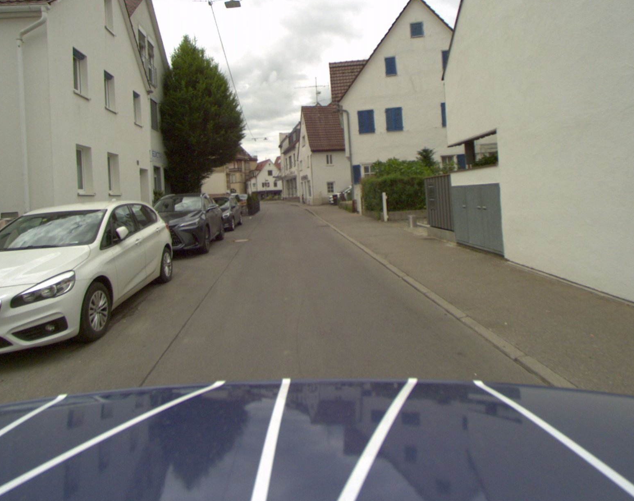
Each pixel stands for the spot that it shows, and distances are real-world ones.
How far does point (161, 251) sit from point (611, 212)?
6.30 meters

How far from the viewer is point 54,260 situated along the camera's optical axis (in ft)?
13.4

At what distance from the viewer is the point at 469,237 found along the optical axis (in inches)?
314

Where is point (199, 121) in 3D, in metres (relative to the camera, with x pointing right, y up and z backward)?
(-6.30, 6.81, -18.64)

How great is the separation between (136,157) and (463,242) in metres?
10.6

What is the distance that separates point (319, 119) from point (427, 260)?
30.4 m

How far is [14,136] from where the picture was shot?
7.34 m

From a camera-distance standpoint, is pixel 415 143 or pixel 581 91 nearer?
pixel 581 91

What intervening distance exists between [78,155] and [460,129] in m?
9.32

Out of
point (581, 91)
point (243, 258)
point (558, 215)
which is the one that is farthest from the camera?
point (243, 258)

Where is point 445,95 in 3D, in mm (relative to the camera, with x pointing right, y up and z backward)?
(2840, 3447, -8172)

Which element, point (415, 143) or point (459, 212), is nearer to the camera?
point (459, 212)

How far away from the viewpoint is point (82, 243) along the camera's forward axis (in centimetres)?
629

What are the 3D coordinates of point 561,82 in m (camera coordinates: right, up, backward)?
(3.09, 2.14, -4.75)

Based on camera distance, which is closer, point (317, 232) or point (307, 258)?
point (307, 258)

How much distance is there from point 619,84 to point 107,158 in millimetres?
11496

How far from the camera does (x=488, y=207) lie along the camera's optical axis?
6974 mm

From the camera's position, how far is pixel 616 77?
3970mm

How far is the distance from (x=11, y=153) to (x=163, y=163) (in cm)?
1229

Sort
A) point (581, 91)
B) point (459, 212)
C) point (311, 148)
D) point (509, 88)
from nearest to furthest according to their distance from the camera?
point (581, 91) < point (509, 88) < point (459, 212) < point (311, 148)

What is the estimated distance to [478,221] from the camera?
7.40 meters

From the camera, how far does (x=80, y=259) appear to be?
4328mm

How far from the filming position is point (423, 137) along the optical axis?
20043mm
